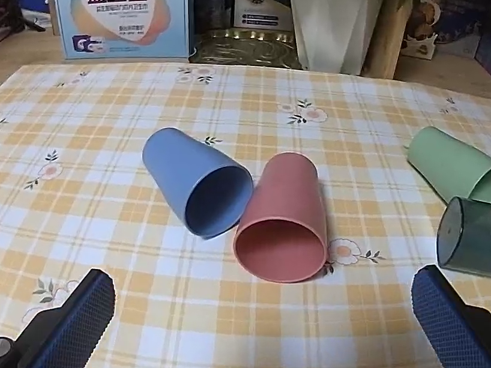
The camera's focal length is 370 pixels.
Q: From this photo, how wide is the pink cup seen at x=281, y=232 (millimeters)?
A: 63 mm
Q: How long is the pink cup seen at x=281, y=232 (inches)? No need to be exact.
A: 5 in
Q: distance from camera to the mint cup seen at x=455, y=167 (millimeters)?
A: 345 mm
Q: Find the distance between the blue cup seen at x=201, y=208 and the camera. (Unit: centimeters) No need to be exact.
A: 34 cm
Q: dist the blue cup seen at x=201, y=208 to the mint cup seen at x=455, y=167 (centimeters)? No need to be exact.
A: 26 cm
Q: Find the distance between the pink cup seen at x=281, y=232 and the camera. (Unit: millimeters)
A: 322 mm
